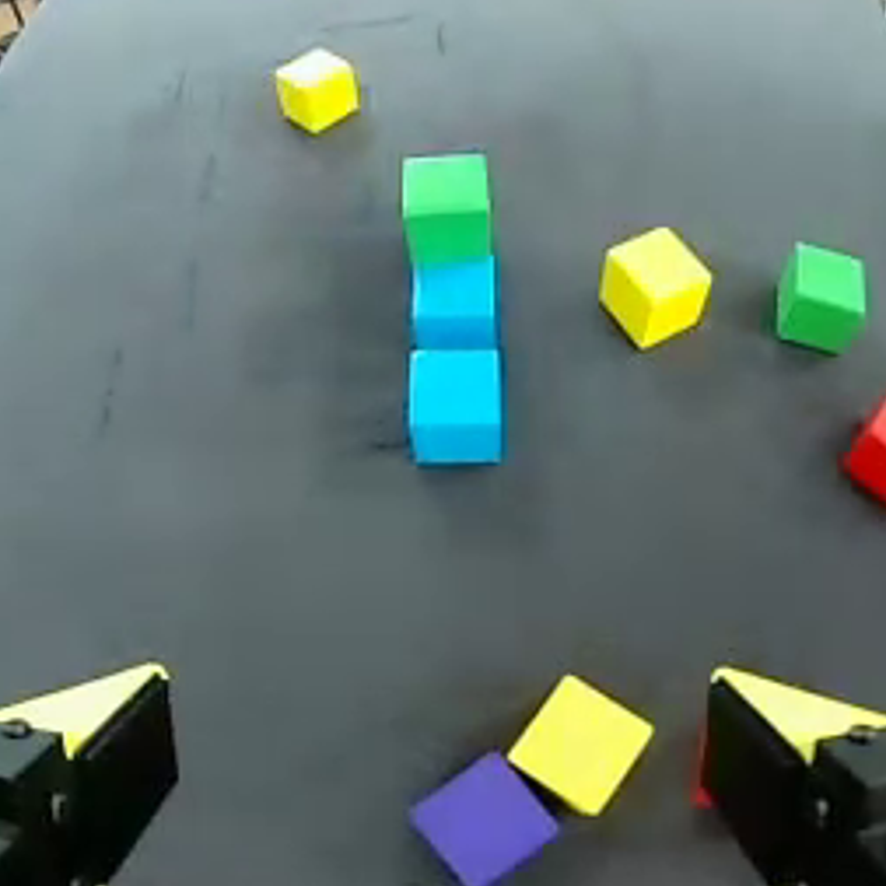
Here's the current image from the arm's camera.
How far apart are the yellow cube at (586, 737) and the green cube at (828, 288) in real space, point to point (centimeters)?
19.3 cm
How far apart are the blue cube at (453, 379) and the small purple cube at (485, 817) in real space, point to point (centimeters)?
14.1 cm
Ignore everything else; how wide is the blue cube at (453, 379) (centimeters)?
2.9 cm
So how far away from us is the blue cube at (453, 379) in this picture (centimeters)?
25.0 cm
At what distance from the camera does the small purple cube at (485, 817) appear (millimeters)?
178 mm
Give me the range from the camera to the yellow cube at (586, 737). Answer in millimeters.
187 mm
